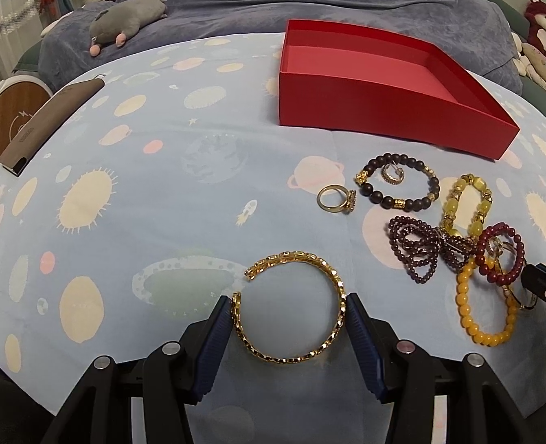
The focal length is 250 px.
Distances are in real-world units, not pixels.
<question>Work out how far the point at (231, 160) is from the point at (203, 96).</question>
<answer>About 11.5 cm apart.</answer>
<question>Is the camera closer to the point at (139, 423) than to the point at (496, 268)? Return a boolean.</question>
<answer>True</answer>
<question>which one is more distant the point at (179, 278) or the point at (231, 160)</question>
<answer>Farther: the point at (231, 160)</answer>
